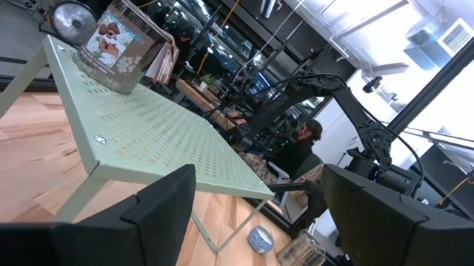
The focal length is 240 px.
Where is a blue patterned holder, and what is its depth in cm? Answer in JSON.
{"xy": [261, 239], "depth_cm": 58.1}
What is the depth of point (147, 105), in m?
0.365
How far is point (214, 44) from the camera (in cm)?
374.7
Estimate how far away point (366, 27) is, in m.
3.559
